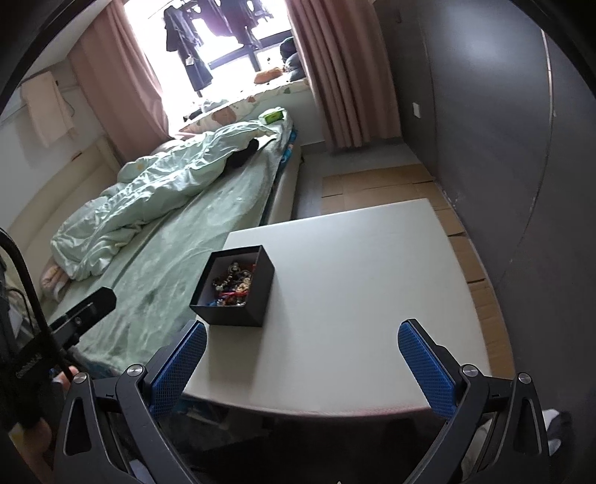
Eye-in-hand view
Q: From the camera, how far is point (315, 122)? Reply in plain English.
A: Measured from the camera, point (315, 122) is 155.7 centimeters away.
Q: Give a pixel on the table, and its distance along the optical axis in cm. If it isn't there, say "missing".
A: (354, 298), 31.1 centimeters
